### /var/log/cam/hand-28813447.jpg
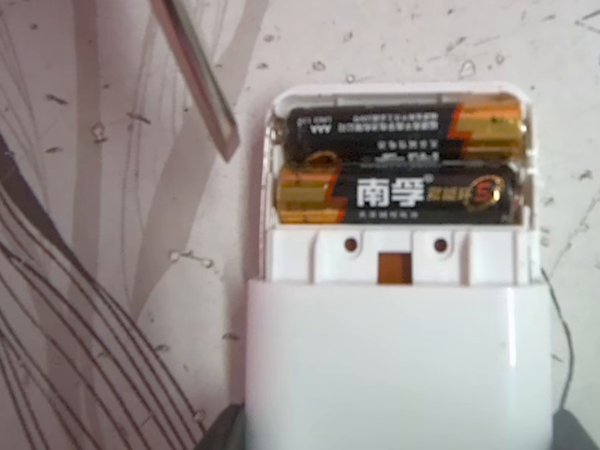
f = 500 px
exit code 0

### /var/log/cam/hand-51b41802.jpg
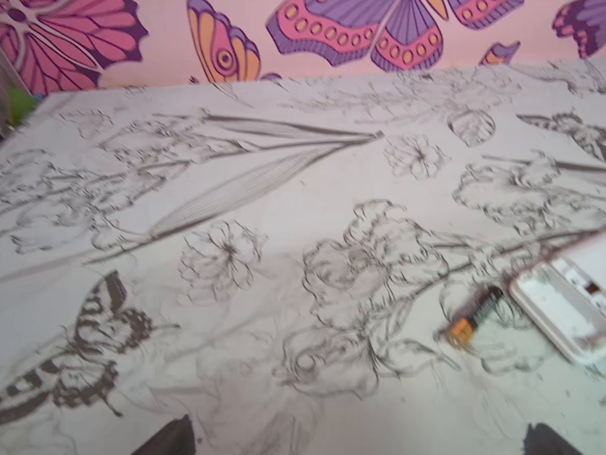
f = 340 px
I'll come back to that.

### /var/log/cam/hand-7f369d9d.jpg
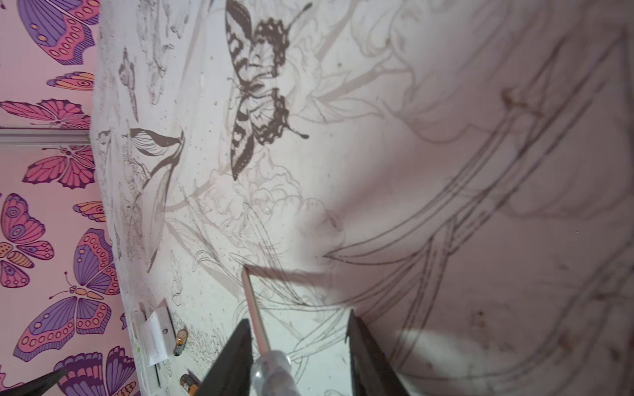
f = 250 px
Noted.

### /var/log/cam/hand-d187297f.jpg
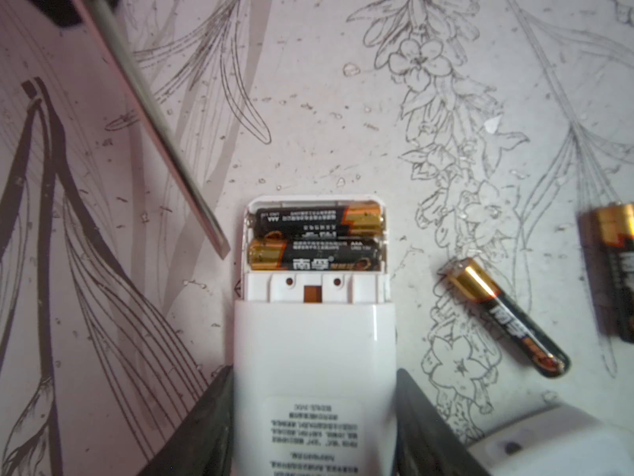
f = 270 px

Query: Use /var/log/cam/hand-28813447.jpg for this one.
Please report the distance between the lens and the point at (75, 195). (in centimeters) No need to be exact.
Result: 12 centimetres
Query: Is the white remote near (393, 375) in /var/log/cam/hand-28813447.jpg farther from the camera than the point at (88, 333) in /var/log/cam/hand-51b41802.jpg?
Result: No
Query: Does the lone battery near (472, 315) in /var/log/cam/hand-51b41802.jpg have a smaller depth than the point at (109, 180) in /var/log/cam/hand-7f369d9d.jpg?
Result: Yes
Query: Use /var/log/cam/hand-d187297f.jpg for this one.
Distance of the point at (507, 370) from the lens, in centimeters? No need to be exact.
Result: 10 centimetres
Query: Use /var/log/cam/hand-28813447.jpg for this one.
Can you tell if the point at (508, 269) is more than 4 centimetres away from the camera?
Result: Yes
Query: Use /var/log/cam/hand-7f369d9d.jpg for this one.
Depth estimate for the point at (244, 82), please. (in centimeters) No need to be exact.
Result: 13 centimetres
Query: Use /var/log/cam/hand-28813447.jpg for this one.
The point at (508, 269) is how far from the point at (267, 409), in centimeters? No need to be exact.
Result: 5 centimetres
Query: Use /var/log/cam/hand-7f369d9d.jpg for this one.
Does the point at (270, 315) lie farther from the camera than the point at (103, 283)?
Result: No
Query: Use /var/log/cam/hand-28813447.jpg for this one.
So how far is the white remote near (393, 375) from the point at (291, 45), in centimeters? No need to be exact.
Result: 7 centimetres
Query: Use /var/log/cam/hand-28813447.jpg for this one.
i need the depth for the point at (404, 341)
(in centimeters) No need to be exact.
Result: 9 centimetres
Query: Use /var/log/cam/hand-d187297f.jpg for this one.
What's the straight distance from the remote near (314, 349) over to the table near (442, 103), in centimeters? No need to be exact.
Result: 10 centimetres
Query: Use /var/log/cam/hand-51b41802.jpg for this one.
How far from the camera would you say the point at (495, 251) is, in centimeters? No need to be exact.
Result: 21 centimetres
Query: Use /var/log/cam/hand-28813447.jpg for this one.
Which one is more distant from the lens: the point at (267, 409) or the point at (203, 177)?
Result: The point at (203, 177)
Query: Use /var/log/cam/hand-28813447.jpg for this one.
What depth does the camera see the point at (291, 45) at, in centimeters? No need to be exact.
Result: 11 centimetres
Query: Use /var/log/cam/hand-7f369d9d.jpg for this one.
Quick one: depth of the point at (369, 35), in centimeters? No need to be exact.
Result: 8 centimetres
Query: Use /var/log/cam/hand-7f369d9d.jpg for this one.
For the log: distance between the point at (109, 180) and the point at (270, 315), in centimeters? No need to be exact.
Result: 56 centimetres
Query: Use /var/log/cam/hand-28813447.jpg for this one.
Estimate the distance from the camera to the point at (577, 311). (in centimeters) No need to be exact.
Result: 9 centimetres
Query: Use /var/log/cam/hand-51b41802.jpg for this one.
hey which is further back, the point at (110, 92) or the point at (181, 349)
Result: The point at (110, 92)
